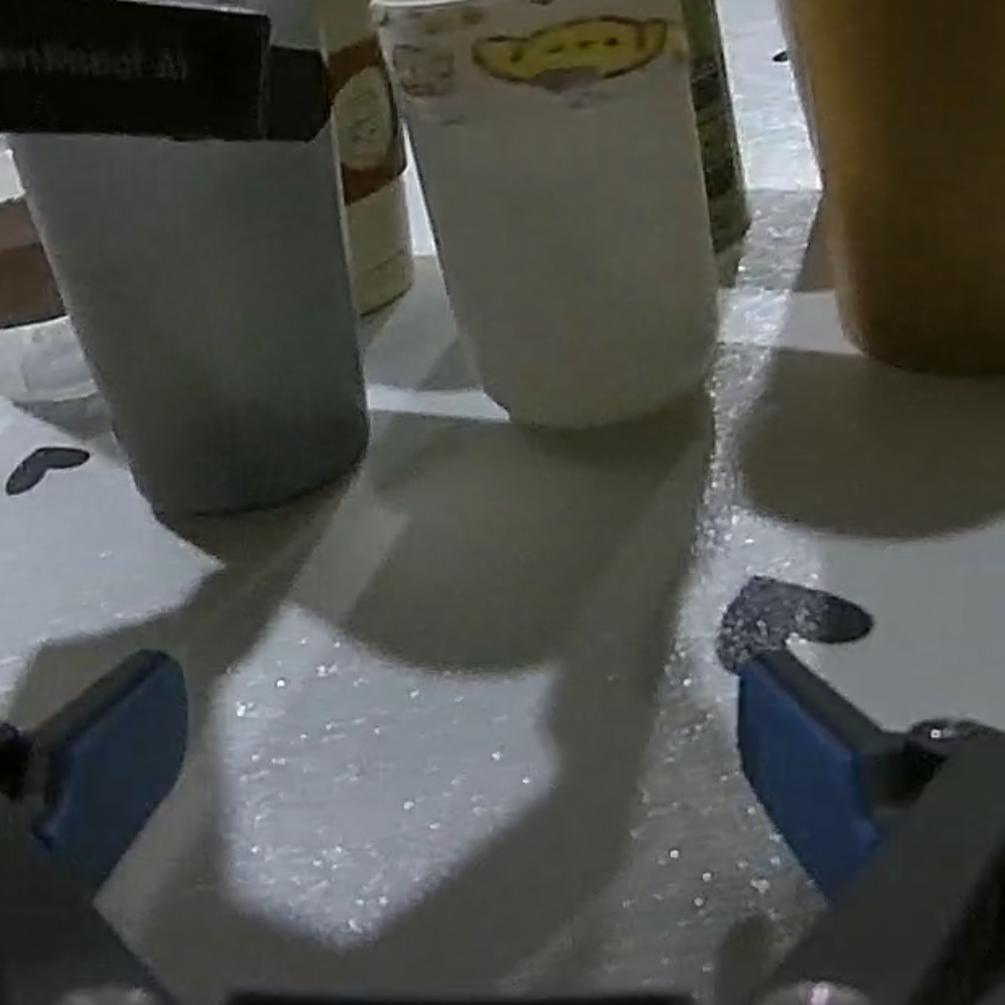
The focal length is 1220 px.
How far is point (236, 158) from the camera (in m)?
0.239
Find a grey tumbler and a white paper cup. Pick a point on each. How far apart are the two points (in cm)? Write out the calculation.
Grey tumbler: pixel (197, 260), depth ~ 24.5 cm
White paper cup: pixel (539, 69), depth ~ 22.5 cm
Offset in the image plane ~ 7.7 cm
Depth offset = 24.5 - 22.5 = 2.0 cm
Total distance = sqrt(offset in the image plane**2 + depth offset**2) = sqrt(7.7**2 + 2.0**2) = 8.0 cm
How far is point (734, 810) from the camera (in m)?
0.167
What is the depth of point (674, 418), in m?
0.271
